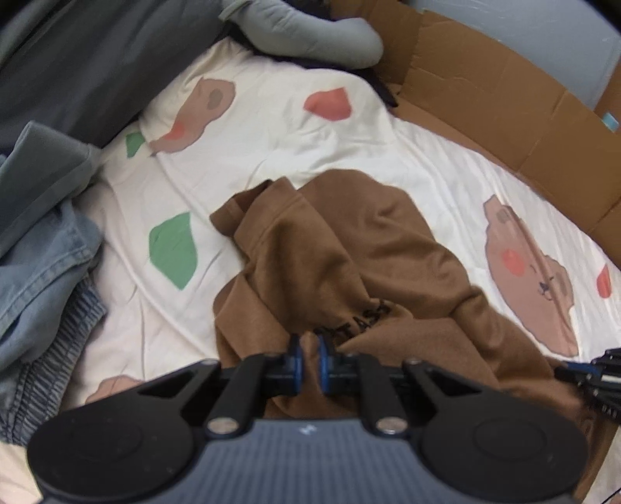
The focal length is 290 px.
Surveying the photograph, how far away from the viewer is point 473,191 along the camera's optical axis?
346 mm

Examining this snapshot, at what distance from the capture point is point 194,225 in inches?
10.13

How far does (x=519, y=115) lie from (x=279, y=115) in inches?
17.31

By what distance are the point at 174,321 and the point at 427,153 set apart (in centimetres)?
38.6

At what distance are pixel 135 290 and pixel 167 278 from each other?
1.32 inches

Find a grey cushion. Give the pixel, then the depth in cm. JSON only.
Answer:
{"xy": [306, 35], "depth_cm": 30.8}

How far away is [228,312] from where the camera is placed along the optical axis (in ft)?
0.586

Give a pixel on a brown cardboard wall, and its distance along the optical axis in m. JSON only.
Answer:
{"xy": [504, 101], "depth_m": 0.368}

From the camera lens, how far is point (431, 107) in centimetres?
47.8

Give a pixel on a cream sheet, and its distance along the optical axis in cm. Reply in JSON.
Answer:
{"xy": [271, 128], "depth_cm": 32.0}

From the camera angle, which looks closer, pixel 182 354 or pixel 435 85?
pixel 182 354

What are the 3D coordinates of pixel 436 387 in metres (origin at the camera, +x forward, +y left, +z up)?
(0.071, -0.036, -0.034)

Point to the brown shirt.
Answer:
[349,249]

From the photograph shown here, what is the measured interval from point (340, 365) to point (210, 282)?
162 mm

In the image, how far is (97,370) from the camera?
0.181m

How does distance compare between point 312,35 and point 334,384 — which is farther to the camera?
point 312,35

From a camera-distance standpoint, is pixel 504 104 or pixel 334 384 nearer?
pixel 334 384

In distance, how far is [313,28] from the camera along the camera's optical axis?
0.304 meters

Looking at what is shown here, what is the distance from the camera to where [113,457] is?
0.126 ft

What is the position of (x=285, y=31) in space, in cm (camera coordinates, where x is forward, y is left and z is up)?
(30.0, 3.2, 33.6)

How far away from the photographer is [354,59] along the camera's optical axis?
365mm
